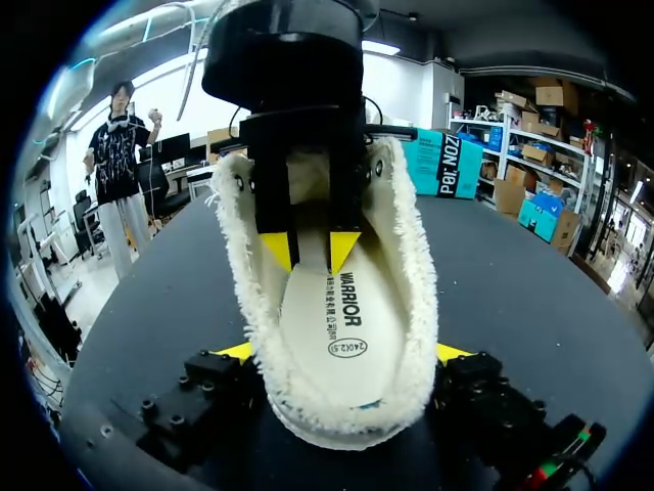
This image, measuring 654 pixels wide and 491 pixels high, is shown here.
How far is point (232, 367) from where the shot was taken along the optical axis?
0.207ft

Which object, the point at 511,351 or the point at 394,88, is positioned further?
the point at 394,88

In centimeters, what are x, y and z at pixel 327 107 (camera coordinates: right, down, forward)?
(-0.8, -8.5, 9.7)

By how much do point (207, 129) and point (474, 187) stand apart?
10.415ft

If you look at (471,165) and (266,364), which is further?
(471,165)

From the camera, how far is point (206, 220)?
286 mm

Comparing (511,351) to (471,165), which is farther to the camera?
(471,165)

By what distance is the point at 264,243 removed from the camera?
0.139m

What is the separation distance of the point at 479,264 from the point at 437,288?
0.083 metres

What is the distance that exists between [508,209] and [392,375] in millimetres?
1689

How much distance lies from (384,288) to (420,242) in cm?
3.6

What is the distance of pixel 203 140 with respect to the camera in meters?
2.154

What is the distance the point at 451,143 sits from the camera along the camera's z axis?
1.199 ft

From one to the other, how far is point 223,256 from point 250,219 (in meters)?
0.100

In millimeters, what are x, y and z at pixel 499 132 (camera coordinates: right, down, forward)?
(2039, -1666, 1833)

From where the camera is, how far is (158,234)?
0.814 ft

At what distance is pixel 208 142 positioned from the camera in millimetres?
1247

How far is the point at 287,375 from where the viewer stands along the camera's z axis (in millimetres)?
63

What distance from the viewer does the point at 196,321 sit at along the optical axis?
0.405ft

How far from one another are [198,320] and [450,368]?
15.4cm

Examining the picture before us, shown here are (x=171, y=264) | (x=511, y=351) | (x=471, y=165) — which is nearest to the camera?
(x=511, y=351)

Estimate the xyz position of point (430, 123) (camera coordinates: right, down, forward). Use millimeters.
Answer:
(1458, -2257, 2763)

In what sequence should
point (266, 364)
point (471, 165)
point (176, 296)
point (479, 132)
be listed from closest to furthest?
point (266, 364) → point (176, 296) → point (471, 165) → point (479, 132)
